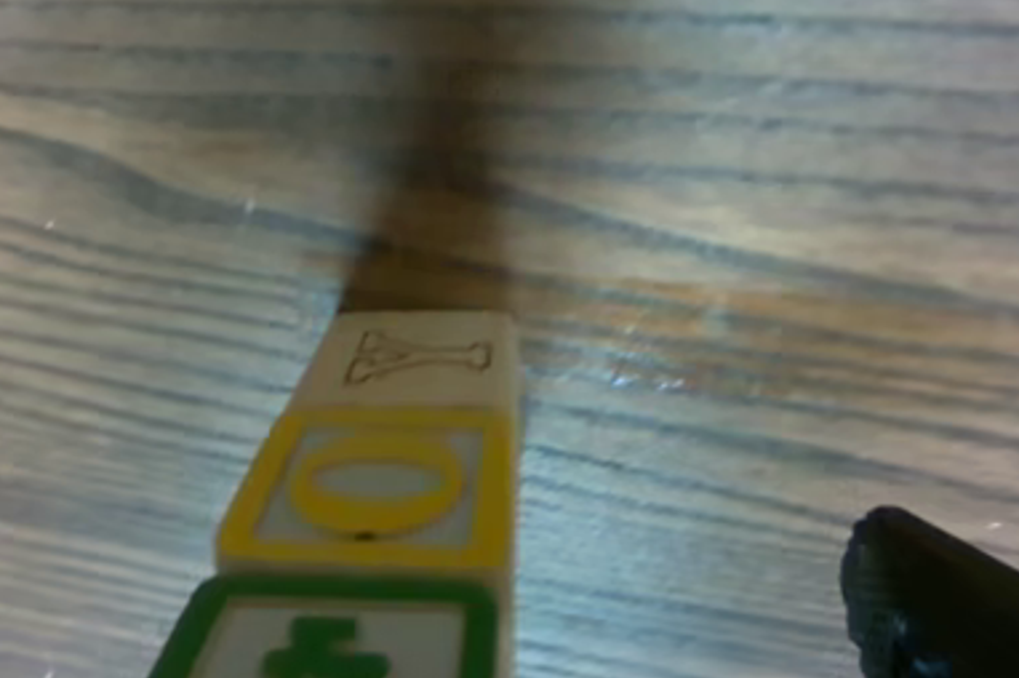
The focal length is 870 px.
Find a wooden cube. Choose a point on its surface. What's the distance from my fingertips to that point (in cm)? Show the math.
Where the fingertips would meet: pixel (431, 549), depth ≈ 9.5 cm
Wooden cube: pixel (289, 644), depth ≈ 7.5 cm
Forward = object depth − fingertip depth = 7.5 − 9.5 = -2.0 cm
Right of the fingertips ≈ -1.2 cm
Down from the fingertips ≈ 0.1 cm
Distance = √(forward² + right² + down²) = √((-2.0)² + (-1.2)² + 0.1²) = 2.3 cm
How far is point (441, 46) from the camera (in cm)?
12.7
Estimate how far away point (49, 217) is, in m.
0.143
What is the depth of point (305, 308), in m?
0.143
